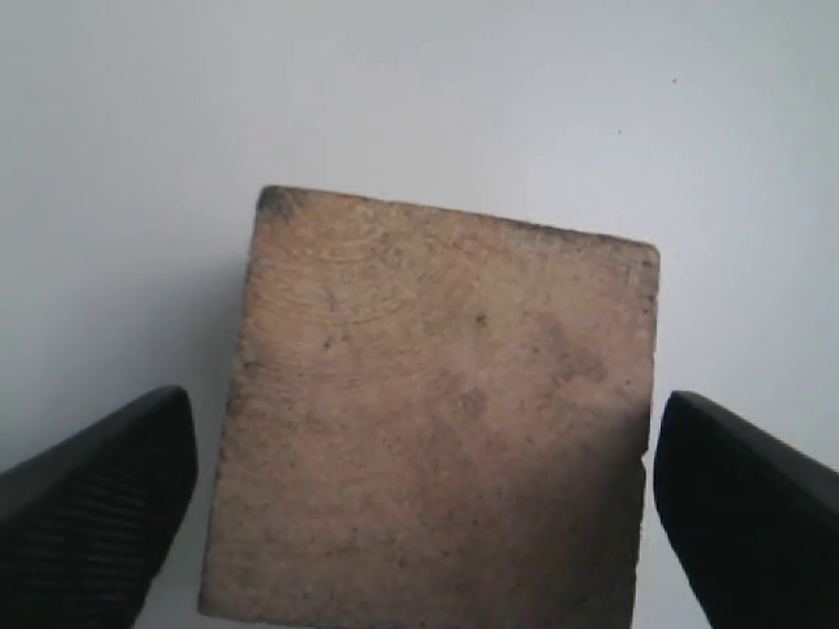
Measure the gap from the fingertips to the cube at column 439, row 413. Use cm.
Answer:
about 2.2 centimeters
